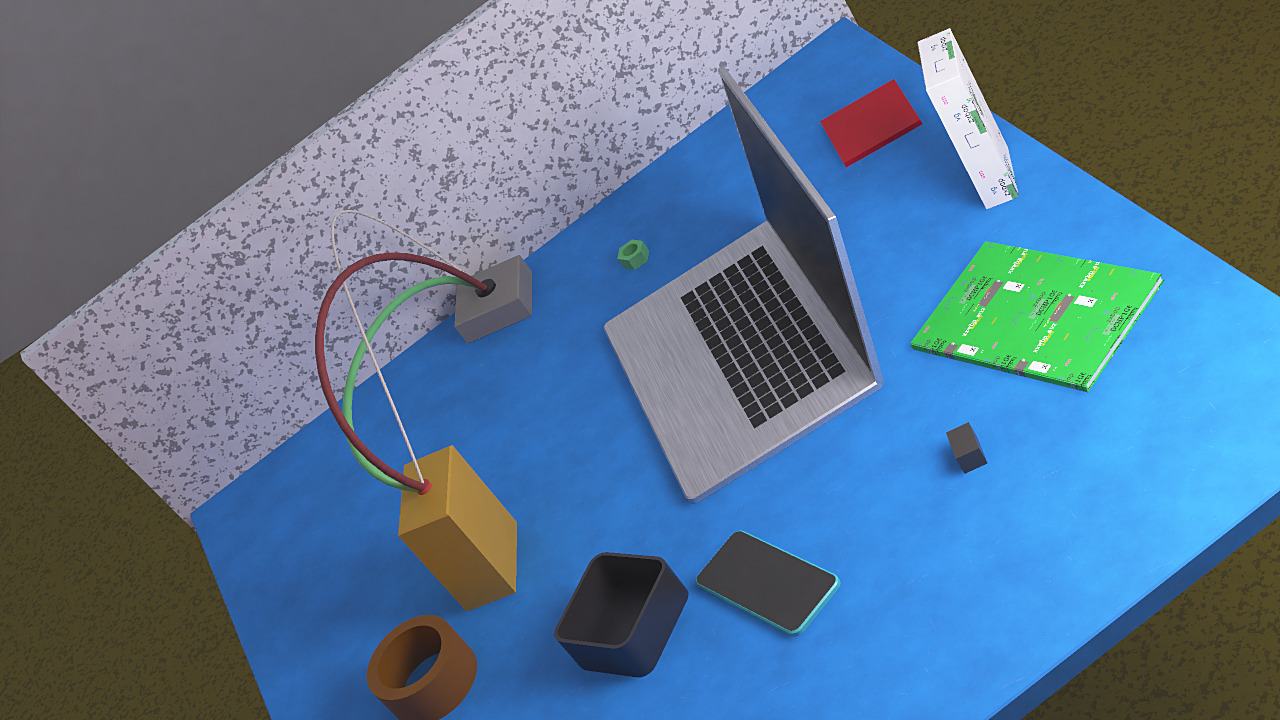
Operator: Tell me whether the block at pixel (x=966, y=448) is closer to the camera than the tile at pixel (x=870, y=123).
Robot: Yes.
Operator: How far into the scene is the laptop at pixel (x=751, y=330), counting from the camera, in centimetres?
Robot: 208
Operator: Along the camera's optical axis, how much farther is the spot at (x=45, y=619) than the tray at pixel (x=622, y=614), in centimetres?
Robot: 185
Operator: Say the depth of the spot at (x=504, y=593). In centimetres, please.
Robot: 199
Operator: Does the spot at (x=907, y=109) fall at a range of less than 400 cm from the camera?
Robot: Yes.
